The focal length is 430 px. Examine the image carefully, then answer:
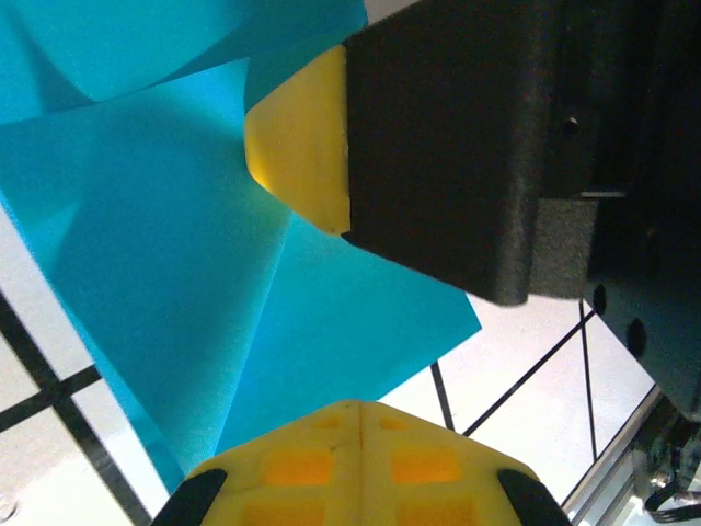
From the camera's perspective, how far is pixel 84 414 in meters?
0.10

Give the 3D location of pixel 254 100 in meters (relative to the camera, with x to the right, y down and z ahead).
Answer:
(-0.023, -0.040, 0.105)

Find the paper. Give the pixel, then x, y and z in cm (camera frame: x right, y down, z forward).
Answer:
[164, 240], at (-4.2, -0.6, 9.8)

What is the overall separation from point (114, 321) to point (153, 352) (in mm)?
12

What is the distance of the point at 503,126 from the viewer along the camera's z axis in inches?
2.63

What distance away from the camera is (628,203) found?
0.07m

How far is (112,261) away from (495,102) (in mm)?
82

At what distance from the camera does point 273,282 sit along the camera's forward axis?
0.12 metres

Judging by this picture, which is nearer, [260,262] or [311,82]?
[311,82]

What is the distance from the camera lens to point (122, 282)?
94 mm

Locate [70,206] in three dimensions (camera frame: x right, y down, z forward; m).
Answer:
(-0.056, -0.012, 0.087)

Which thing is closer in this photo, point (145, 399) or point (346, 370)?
point (145, 399)

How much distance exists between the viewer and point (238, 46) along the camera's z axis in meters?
0.10

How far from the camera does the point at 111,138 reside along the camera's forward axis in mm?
89

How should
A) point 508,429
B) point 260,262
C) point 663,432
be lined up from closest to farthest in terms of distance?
point 260,262 < point 508,429 < point 663,432

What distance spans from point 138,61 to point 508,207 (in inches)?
3.17

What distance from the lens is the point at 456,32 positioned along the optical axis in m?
0.07

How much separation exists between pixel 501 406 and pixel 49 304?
173 mm
